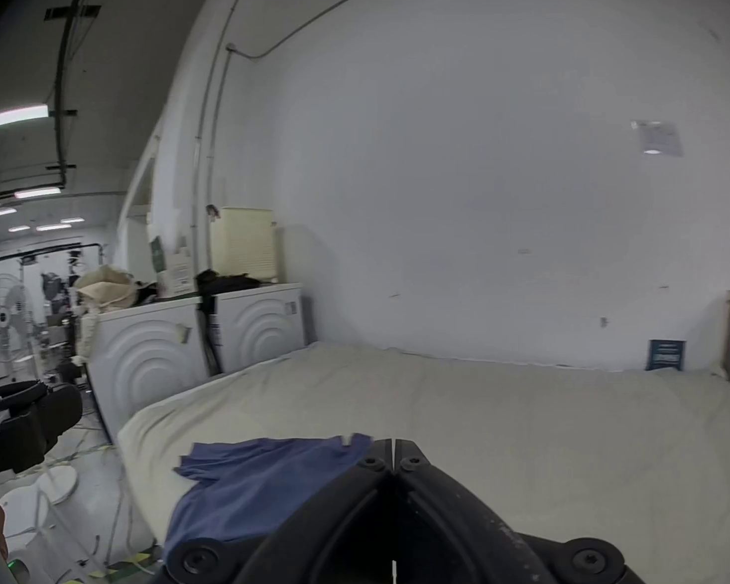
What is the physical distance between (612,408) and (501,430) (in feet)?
1.154

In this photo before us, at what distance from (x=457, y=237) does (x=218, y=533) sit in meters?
1.278

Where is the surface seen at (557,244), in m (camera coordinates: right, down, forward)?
(0.760, -0.210, 0.945)

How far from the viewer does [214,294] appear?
1.272 m

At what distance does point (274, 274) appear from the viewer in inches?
71.52

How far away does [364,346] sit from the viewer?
1.397 meters

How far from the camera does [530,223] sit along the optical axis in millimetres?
1007

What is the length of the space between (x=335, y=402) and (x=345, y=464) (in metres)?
0.319

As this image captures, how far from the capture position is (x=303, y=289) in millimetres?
1866

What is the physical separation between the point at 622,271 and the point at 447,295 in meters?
0.780

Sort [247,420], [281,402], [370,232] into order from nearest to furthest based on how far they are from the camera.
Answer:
[247,420]
[281,402]
[370,232]

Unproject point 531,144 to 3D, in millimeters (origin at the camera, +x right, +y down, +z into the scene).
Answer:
(674, -647, 958)

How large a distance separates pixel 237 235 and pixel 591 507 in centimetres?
188.3

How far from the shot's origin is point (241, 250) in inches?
63.96

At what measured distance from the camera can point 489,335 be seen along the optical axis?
1.146 metres

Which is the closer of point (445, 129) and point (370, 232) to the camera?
point (445, 129)

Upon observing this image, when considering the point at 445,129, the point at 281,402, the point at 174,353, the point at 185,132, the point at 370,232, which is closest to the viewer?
the point at 281,402

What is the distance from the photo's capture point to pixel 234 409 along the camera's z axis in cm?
76.2

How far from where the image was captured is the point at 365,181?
147.6 cm

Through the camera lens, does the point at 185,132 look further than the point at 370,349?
Yes

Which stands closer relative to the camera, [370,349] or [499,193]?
[499,193]

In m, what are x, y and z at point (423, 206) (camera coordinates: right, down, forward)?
(0.270, -0.409, 1.291)

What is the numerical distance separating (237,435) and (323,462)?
0.972 ft
